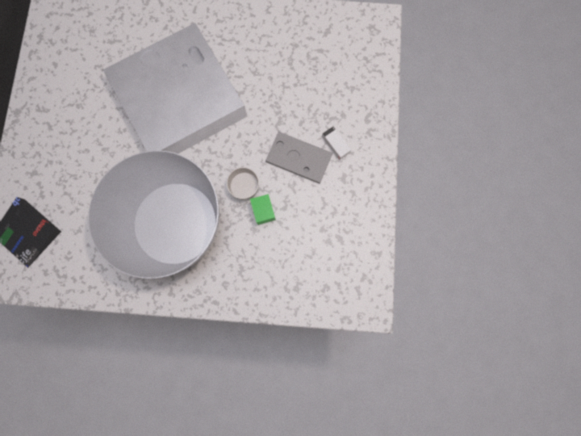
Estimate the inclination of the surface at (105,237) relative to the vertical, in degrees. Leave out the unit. 10
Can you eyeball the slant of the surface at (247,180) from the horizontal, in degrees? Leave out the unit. 0
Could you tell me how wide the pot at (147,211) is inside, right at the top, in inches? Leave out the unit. 8
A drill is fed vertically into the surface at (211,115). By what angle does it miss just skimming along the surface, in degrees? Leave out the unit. 90
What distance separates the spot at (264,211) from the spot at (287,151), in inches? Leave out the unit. 5
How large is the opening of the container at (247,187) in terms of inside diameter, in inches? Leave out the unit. 2
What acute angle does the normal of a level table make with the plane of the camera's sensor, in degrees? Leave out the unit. 81
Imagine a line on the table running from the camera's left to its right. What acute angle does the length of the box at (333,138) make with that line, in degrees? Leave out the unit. 55
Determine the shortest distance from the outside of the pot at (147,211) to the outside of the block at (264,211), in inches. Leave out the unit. 2
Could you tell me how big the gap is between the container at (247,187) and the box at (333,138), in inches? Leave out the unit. 6
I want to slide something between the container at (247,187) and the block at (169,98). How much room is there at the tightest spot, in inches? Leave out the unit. 4
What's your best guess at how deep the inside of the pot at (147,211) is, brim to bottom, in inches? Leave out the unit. 4
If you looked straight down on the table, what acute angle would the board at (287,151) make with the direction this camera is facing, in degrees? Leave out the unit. 67
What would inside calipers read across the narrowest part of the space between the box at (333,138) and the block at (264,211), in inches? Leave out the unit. 6
